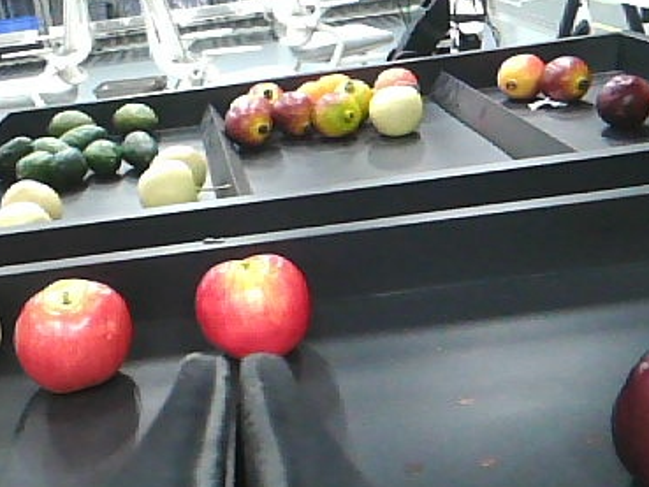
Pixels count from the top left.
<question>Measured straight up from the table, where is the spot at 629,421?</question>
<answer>Roughly 5.2 centimeters.</answer>
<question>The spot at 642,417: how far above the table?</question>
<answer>Roughly 6.0 centimeters.</answer>
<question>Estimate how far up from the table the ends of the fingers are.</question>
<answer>Roughly 30.2 centimeters.</answer>
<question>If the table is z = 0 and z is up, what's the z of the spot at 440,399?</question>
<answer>Roughly 0.0 centimeters.</answer>
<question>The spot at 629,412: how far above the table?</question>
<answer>Roughly 5.7 centimeters.</answer>
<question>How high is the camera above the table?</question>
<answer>Roughly 36.9 centimeters.</answer>
